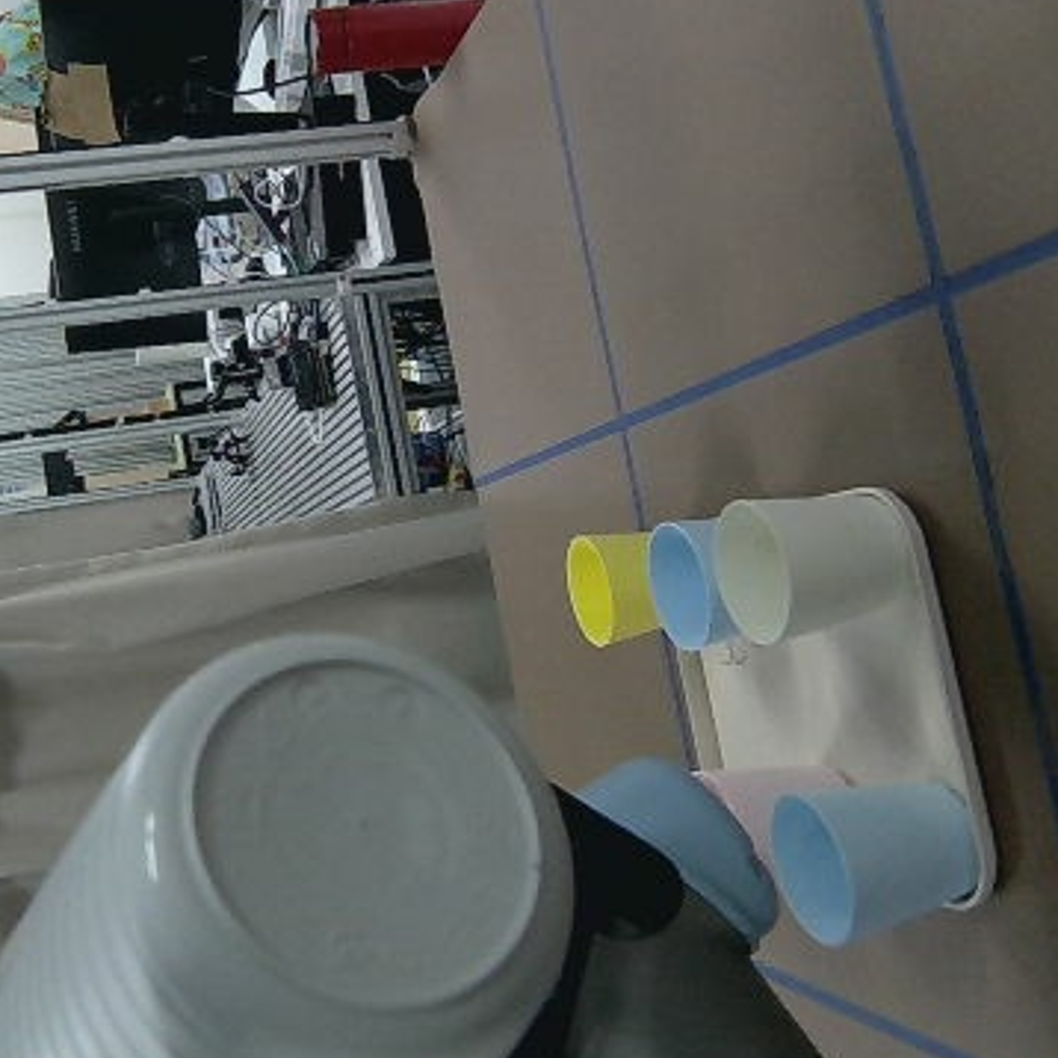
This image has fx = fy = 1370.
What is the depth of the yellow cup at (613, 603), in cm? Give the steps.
Actual size ≈ 7.2 cm
Endpoints: (604, 535), (619, 641)
Size in the image = √((619 - 604)² + (641 - 535)²) = 107 px
Distance = focal length × actual size / size in the image = 1370 × 7.2 / 107 = 92.2 cm
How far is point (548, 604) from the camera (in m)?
1.292
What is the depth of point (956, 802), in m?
0.700
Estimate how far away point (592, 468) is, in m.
1.136
